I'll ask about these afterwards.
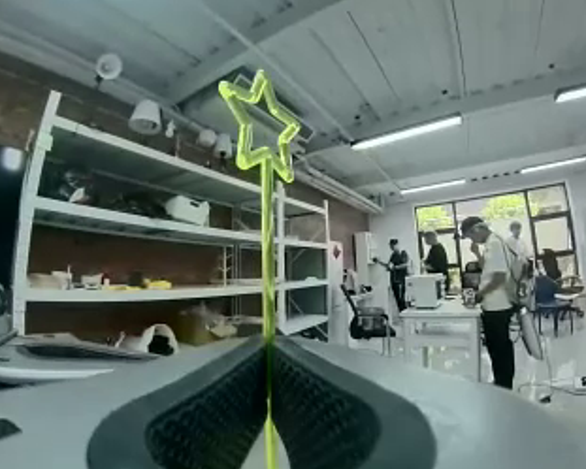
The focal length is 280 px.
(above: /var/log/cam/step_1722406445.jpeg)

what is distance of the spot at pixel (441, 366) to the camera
Around 10.6 feet.
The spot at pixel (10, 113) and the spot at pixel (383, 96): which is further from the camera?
That would be the spot at pixel (383, 96).
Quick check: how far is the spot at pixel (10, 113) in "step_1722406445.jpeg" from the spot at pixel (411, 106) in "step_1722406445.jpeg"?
13.3 feet
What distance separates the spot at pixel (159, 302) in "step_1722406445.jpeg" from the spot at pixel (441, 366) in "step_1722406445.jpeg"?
roughly 10.7 feet
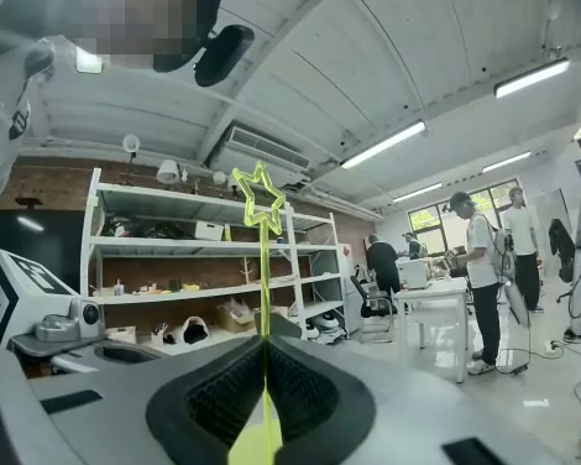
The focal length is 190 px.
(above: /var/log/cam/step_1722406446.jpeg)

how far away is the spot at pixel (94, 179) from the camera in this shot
Somewhere near 3.3 feet.
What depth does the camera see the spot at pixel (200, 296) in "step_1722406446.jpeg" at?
4.8 feet or so.
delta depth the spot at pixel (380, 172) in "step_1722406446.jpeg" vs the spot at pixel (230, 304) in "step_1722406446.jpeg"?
7.2 feet farther.
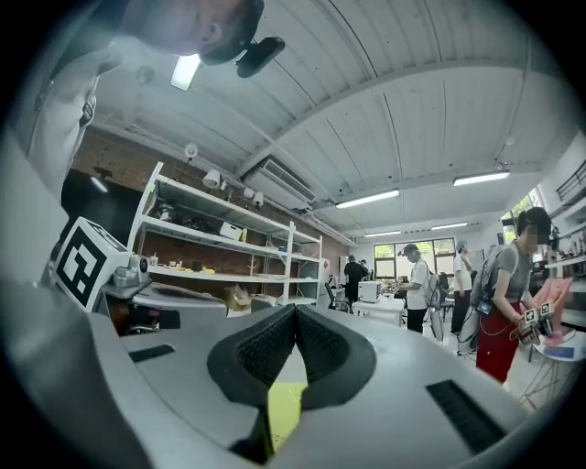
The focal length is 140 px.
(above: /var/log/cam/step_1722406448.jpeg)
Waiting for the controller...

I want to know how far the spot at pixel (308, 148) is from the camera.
6.6 feet.
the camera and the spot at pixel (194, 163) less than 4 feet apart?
no
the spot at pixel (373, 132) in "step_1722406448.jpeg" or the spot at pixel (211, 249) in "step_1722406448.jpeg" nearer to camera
The spot at pixel (373, 132) in "step_1722406448.jpeg" is in front.
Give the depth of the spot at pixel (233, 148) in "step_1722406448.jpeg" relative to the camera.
Around 6.8 feet.
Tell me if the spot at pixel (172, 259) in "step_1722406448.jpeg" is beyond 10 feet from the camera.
no
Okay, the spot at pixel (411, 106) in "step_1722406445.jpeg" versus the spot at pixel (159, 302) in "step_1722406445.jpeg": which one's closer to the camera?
The spot at pixel (159, 302) in "step_1722406445.jpeg" is in front.
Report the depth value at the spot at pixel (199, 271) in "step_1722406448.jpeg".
It's roughly 4.6 feet from the lens.
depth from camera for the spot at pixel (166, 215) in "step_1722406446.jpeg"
I'd estimate 6.2 feet.
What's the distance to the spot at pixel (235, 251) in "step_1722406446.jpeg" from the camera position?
It's 7.2 feet away.
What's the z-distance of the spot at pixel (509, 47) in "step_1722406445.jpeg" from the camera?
The camera is 6.7 feet from the spot at pixel (509, 47) in "step_1722406445.jpeg".
